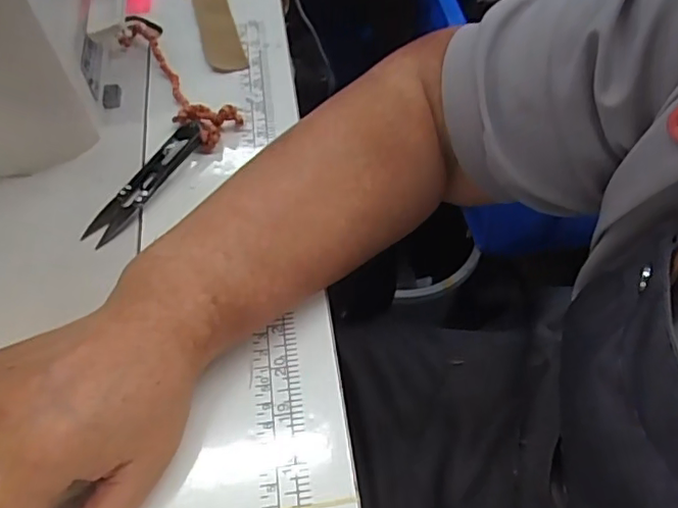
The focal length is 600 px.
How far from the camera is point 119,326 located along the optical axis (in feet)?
0.901

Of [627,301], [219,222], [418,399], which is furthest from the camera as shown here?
[418,399]

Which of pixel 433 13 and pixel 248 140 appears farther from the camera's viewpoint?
pixel 433 13

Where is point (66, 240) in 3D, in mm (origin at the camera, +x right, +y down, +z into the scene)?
(-165, -8, 364)

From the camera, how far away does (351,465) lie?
284 mm

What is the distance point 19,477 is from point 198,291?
104 millimetres

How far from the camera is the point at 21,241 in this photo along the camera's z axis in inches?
14.16

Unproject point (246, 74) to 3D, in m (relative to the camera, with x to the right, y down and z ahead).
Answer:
(-0.069, -0.134, 0.448)

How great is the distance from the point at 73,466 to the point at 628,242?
268mm

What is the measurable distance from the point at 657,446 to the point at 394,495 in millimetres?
256

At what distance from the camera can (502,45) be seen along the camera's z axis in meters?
0.310

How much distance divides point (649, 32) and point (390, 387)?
33.1cm

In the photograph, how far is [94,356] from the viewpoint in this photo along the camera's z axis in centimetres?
26.5

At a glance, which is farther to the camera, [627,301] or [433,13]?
[433,13]

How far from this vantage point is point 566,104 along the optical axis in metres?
0.289

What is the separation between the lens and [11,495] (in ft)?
0.748

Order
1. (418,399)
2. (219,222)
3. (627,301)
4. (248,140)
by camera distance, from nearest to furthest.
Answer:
(627,301) < (219,222) < (248,140) < (418,399)

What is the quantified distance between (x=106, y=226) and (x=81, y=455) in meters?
0.166

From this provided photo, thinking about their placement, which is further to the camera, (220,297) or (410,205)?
(410,205)

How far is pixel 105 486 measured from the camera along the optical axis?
0.259 m

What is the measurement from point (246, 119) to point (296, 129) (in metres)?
0.074

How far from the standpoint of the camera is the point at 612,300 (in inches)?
11.40

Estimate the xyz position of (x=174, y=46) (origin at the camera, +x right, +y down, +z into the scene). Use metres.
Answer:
(-0.128, -0.161, 0.464)
